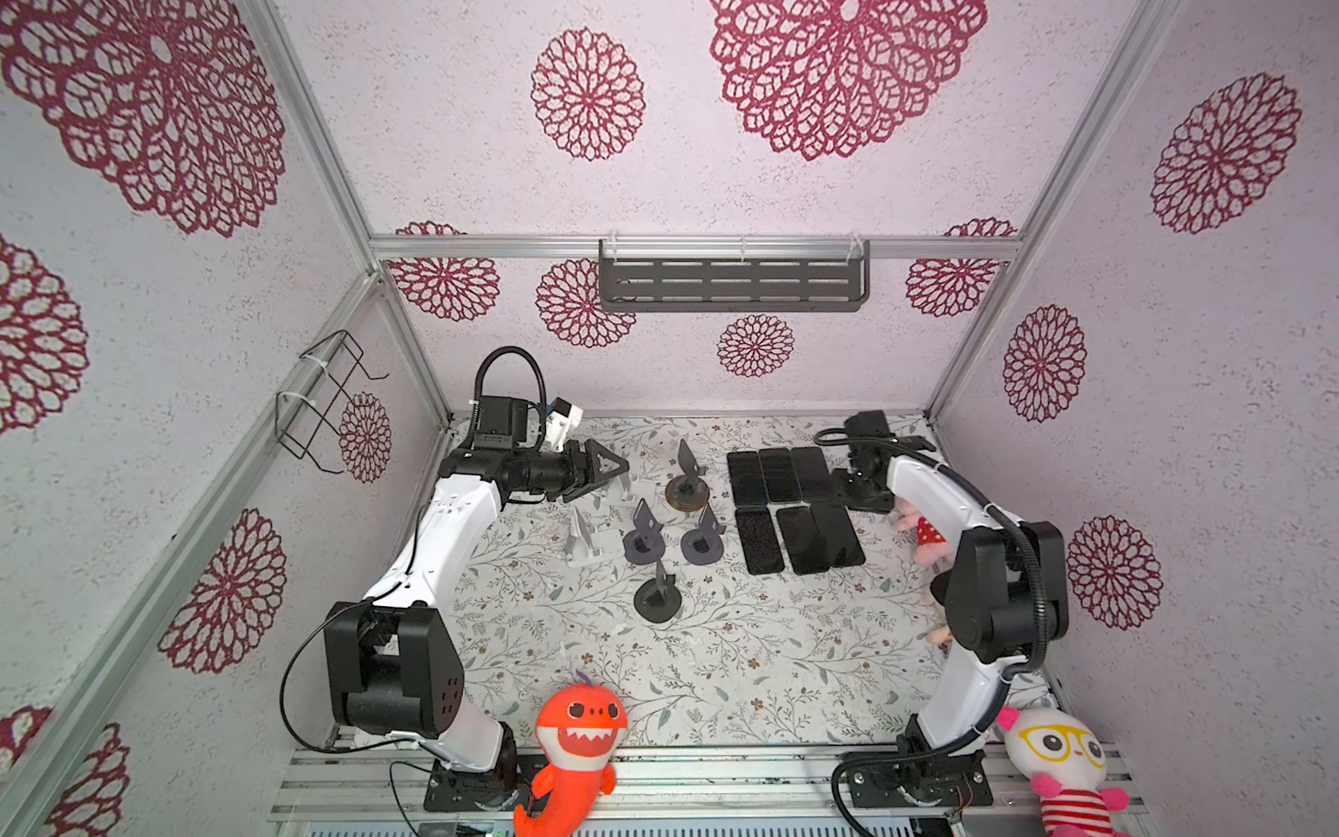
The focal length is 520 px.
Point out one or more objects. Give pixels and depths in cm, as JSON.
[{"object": "grey stand front", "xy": [651, 602], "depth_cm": 92.3}]
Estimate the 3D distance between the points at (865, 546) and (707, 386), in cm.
50.5
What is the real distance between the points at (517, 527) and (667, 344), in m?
0.503
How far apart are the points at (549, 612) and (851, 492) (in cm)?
56.5
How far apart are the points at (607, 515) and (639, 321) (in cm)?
41.3
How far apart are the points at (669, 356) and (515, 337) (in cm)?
33.6
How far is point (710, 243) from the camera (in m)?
0.941
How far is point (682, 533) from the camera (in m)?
1.033
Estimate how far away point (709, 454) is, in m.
1.165
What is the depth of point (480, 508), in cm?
56.6
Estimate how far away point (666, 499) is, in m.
1.082
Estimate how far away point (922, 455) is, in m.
0.675
